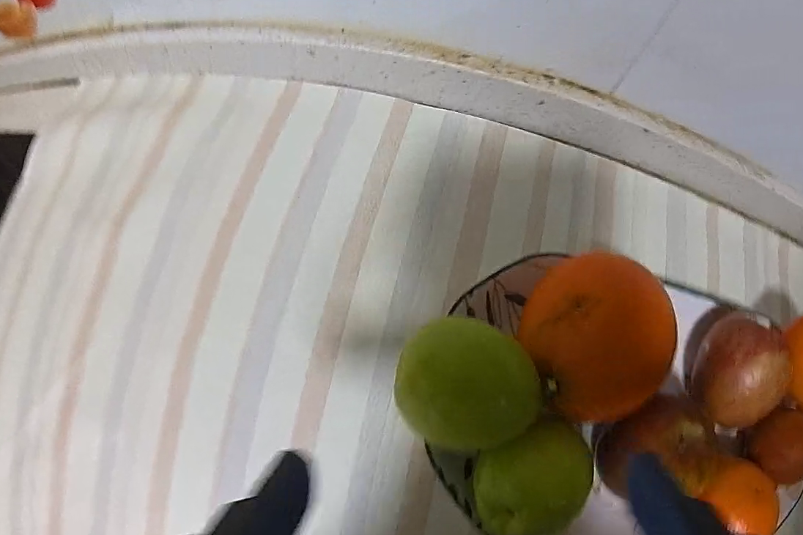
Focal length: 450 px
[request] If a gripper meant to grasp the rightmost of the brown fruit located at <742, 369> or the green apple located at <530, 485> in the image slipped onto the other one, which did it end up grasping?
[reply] The green apple.
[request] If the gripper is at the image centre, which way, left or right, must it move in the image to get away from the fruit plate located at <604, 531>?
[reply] Left.
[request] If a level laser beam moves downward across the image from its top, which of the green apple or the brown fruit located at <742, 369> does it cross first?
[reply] The brown fruit.
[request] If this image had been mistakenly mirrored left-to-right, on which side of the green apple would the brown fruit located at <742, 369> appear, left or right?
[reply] Left.
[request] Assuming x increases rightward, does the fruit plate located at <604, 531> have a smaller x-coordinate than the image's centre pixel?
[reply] No.
